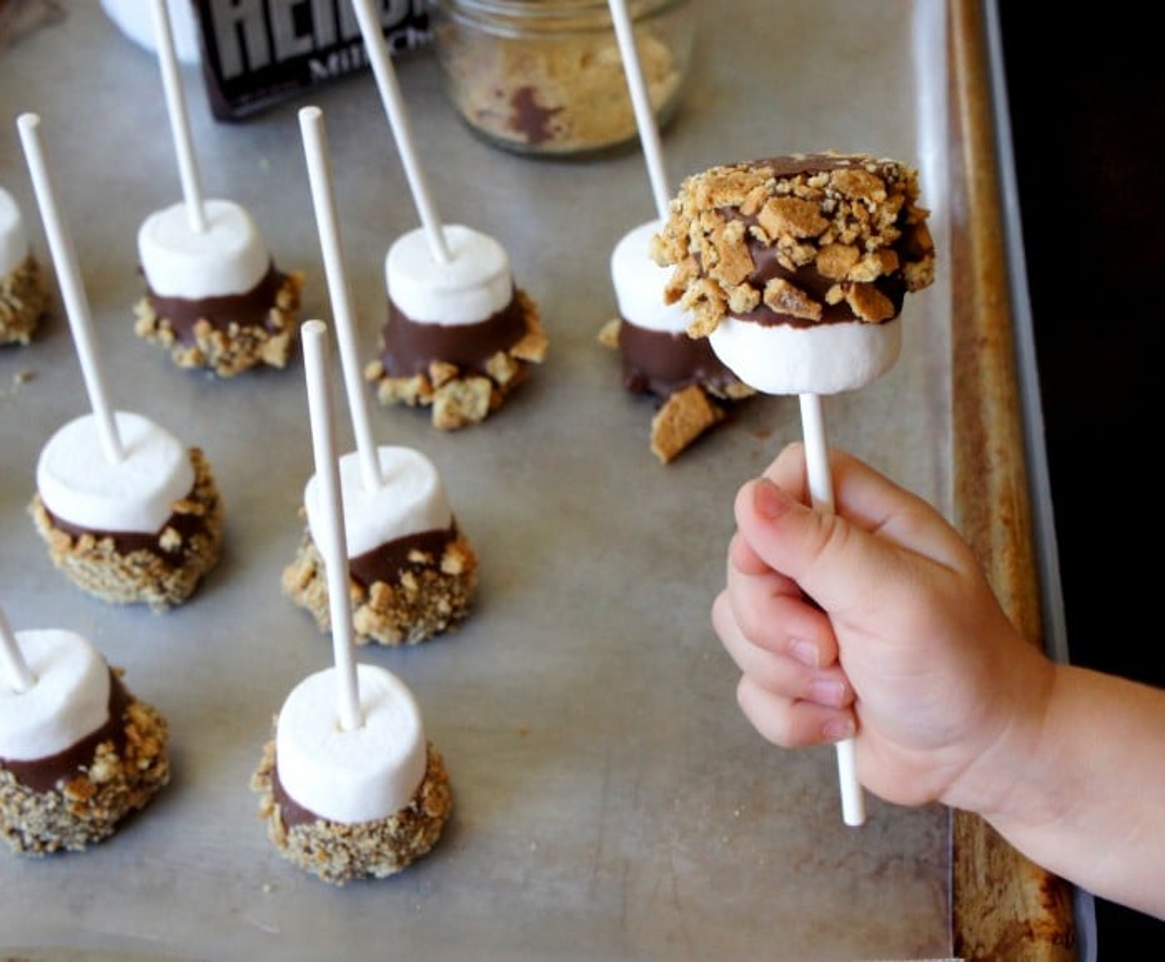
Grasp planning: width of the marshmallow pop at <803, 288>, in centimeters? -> Probably around 4.8 centimeters.
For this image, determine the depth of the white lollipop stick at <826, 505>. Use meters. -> The camera is 0.486 meters from the white lollipop stick at <826, 505>.
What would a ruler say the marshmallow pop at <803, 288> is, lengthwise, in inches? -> close to 4.7 inches
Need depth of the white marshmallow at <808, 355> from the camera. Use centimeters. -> Roughly 45.7 centimeters from the viewpoint.
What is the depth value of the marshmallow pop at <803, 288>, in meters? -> I'd say 0.451 meters.
